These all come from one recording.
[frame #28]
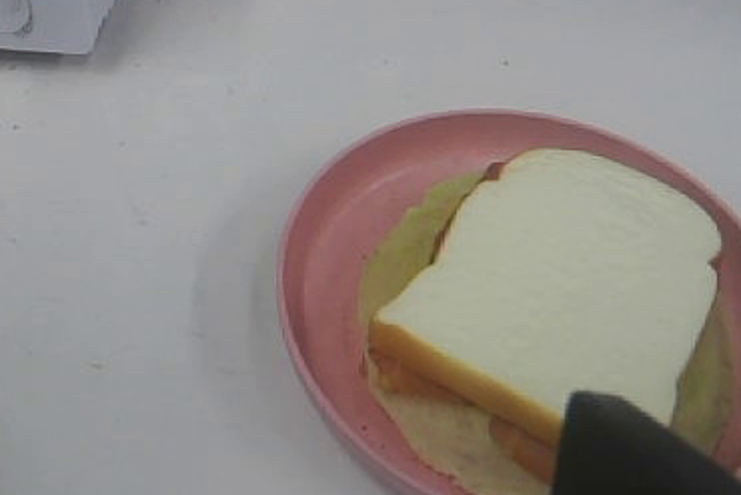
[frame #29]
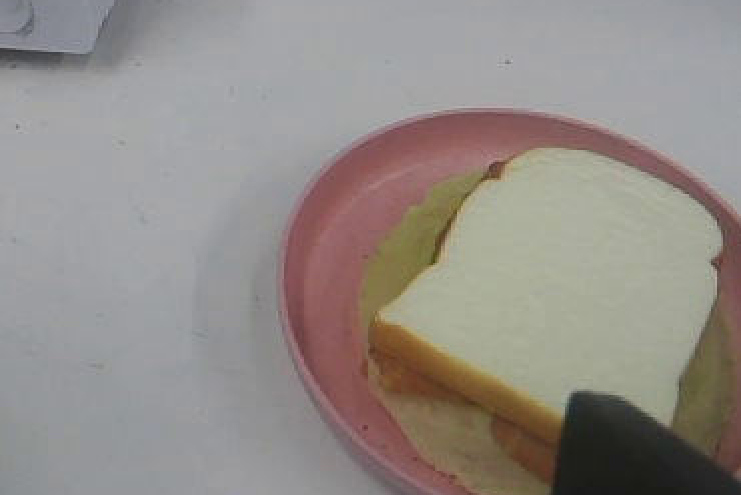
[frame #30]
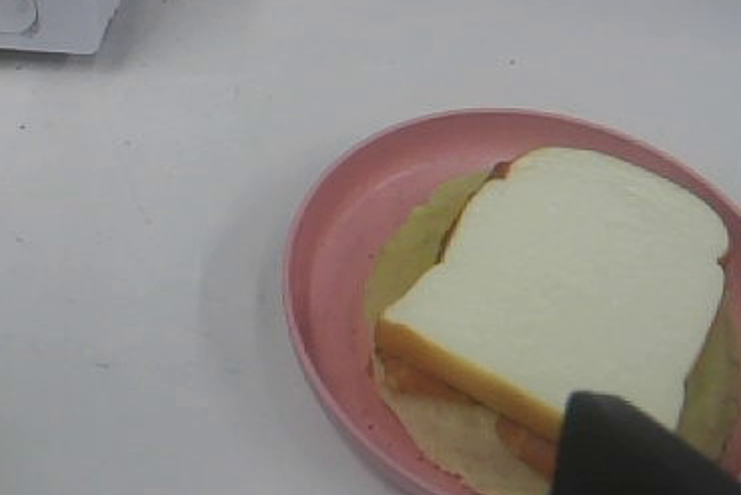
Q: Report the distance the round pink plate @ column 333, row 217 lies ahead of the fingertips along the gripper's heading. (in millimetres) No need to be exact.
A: 318 mm.
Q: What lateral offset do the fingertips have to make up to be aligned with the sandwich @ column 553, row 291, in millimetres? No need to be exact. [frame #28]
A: Right by 113 mm.
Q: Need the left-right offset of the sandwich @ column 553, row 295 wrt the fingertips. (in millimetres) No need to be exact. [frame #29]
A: Right by 113 mm.
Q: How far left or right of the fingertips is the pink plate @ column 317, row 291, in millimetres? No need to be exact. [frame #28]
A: Right by 26 mm.
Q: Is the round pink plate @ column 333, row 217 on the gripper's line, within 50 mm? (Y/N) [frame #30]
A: N.
